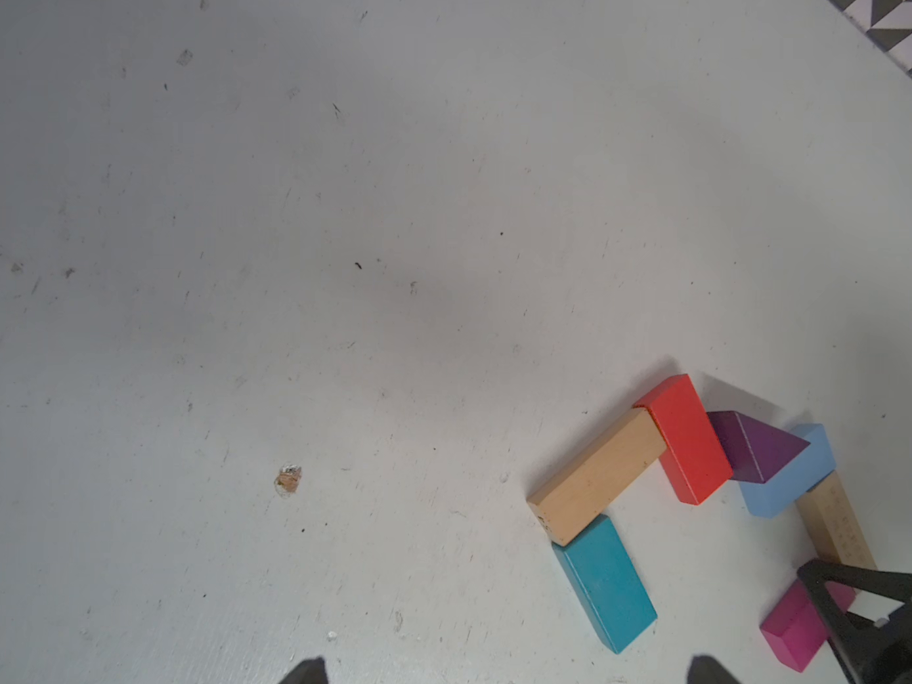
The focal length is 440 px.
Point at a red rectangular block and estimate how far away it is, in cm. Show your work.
Location: (694, 459)
Endpoints: (659, 384), (709, 495)
Span in the image = sqrt((709 - 659)**2 + (495 - 384)**2) = 122 px
Real span ~ 6.3 cm
Depth = focal length * real span / span in the image = 440 * 6.3 / 122 = 22.7 cm
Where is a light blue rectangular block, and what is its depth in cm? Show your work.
Location: (773, 495)
Endpoints: (745, 502), (827, 438)
Span in the image = sqrt((827 - 745)**2 + (502 - 438)**2) = 104 px
Real span ~ 6.4 cm
Depth = focal length * real span / span in the image = 440 * 6.4 / 104 = 27.1 cm
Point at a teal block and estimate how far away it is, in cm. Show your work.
Location: (598, 566)
Endpoints: (580, 532), (635, 637)
Span in the image = sqrt((635 - 580)**2 + (637 - 532)**2) = 119 px
Real span ~ 6.0 cm
Depth = focal length * real span / span in the image = 440 * 6.0 / 119 = 22.2 cm
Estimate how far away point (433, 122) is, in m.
0.213
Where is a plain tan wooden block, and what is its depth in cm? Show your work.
Location: (620, 453)
Endpoints: (543, 525), (656, 426)
Span in the image = sqrt((656 - 543)**2 + (525 - 426)**2) = 150 px
Real span ~ 7.8 cm
Depth = focal length * real span / span in the image = 440 * 7.8 / 150 = 22.9 cm
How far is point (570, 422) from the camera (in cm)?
23.2
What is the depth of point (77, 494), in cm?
16.5
